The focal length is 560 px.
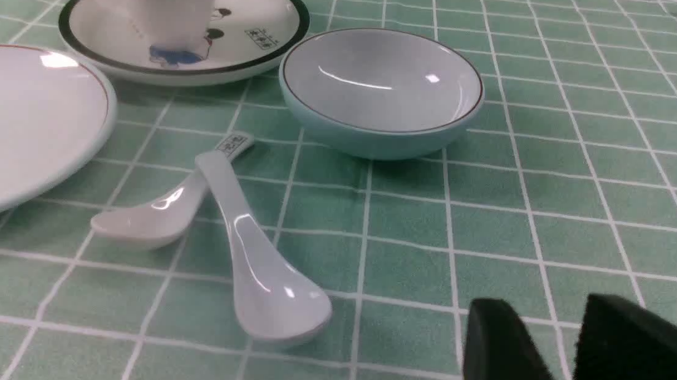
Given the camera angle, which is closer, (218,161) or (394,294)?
(394,294)

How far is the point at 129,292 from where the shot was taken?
0.268 meters

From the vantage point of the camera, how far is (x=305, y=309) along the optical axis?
0.241m

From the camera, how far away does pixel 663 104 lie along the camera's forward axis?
435mm

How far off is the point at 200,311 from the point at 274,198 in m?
0.085

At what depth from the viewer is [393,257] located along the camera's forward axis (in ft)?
0.973

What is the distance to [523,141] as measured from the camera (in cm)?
38.5

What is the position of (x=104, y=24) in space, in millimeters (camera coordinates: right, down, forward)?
(-184, -130, 443)

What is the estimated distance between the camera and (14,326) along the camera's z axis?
0.821 feet

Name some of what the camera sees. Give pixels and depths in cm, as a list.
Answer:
- spoon (253,251): 27.9 cm
- bowl (381,88): 42.3 cm

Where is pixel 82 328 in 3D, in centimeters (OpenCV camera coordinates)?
(-11.5, 6.2, 25.2)

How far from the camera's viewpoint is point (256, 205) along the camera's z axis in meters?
0.320

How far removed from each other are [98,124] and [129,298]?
12.0cm

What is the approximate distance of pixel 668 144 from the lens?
0.395m

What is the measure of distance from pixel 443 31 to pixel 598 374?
43.8cm

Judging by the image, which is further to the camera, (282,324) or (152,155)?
(152,155)

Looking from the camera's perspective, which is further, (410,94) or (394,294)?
(410,94)

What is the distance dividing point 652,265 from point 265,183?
0.731ft
